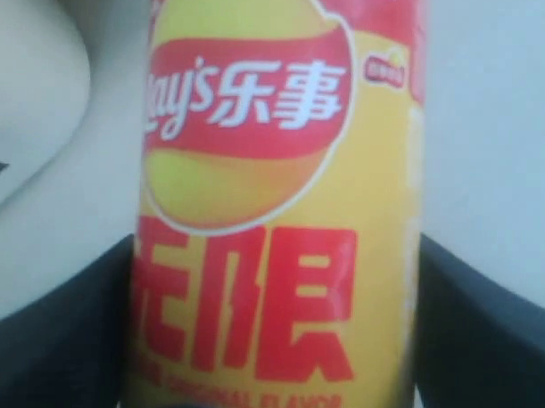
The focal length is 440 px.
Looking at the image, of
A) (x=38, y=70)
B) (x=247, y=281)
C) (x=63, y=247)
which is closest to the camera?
(x=247, y=281)

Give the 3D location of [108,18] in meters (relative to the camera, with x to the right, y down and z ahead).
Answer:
(-0.080, -0.091, 0.211)

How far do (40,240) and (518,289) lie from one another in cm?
21.0

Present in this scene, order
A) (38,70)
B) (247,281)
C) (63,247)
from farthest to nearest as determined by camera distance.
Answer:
(63,247) → (38,70) → (247,281)

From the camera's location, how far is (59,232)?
8.24 inches

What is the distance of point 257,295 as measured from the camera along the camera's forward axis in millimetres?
75

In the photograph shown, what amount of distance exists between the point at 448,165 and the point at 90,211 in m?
0.162

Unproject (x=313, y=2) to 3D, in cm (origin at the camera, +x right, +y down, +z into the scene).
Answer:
(0.7, -3.6, 7.6)

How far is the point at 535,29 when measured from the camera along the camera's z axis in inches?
7.14

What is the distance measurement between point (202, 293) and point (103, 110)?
0.161m

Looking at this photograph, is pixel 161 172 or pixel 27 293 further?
pixel 27 293

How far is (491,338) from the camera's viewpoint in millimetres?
77

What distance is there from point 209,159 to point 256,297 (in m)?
0.025

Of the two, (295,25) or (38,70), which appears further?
(38,70)

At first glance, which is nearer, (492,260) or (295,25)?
(295,25)

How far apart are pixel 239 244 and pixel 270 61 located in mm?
33

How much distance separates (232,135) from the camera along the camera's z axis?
0.077 meters

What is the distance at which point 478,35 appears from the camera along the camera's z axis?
0.185 meters

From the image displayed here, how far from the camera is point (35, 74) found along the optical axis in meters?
0.162

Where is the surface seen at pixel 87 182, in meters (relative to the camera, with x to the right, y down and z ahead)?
(-0.088, -0.010, 0.209)

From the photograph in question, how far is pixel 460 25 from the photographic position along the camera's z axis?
0.610ft

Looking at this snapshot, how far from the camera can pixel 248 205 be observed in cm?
7.6

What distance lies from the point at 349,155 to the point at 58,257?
0.177 meters
